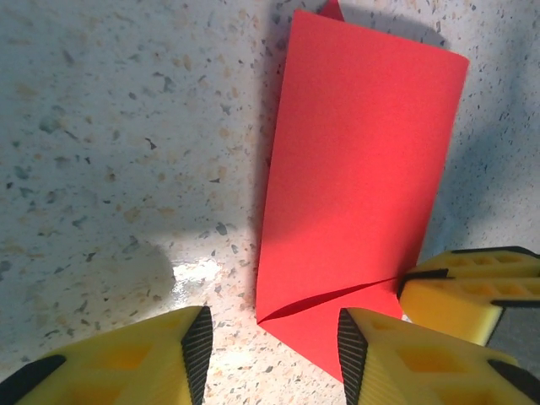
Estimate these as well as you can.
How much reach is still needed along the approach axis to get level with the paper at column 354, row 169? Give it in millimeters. 50 millimeters
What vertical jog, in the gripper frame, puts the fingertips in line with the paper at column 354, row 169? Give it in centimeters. Up 2.7 centimeters
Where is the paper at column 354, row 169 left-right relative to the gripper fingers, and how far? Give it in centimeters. Right 3.0 centimeters
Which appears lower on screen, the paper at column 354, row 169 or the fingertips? The fingertips
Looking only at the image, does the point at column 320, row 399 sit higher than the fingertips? No
